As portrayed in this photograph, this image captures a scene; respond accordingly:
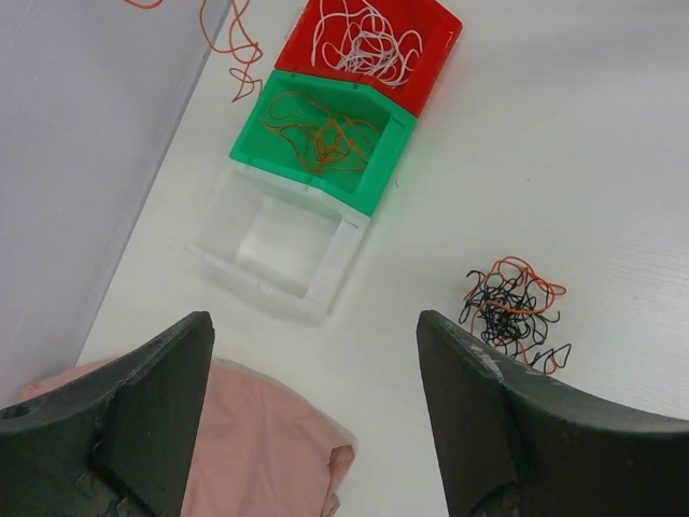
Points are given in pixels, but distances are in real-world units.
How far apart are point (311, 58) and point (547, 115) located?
0.917 ft

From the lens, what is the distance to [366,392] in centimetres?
47.9

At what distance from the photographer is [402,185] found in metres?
0.528

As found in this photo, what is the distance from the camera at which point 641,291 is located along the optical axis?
0.407 metres

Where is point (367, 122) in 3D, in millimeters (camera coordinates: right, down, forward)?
(26, -158, 544)

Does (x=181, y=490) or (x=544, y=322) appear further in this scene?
(x=544, y=322)

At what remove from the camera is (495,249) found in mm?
466

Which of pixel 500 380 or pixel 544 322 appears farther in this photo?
pixel 544 322

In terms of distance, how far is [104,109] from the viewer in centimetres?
64.4

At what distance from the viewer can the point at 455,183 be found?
50.2 cm

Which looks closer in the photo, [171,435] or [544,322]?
[171,435]

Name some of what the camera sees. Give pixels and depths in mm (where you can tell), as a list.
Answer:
- pink cloth (259, 441): 494 mm
- clear bin (278, 236)
- green bin (325, 136): 574 mm
- red bin (370, 43): 556 mm

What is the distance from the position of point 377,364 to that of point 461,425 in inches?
15.20

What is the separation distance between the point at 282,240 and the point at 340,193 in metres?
0.122

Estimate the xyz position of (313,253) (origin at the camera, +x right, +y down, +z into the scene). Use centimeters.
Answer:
(-3.7, -0.6, 54.9)

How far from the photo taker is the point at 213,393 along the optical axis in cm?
51.0

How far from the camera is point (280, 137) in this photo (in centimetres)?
57.6

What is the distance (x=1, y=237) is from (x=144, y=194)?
0.206 meters
